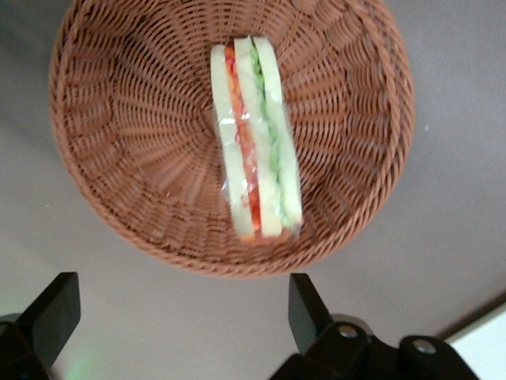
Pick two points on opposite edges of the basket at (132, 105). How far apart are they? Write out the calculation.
Actual size ≈ 28.6 cm
Edge pixels: (50, 106), (413, 106)
Apparent size = 413 - 50 = 363 px
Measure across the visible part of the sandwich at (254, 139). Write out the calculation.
Actual size ≈ 4.8 cm
Edge pixels: (222, 144), (291, 134)
Apparent size = sqrt((291 - 222)^2 + (144 - 134)^2) = 70 px
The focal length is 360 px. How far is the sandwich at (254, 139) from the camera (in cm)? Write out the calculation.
Depth = focal length * actual size / apparent size = 360 * 4.8 / 70 = 24.7 cm
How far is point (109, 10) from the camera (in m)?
0.280
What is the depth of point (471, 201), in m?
0.327
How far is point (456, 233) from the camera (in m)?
0.343
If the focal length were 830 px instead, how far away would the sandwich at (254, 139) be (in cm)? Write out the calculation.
Depth = focal length * actual size / apparent size = 830 * 4.8 / 70 = 56.9 cm
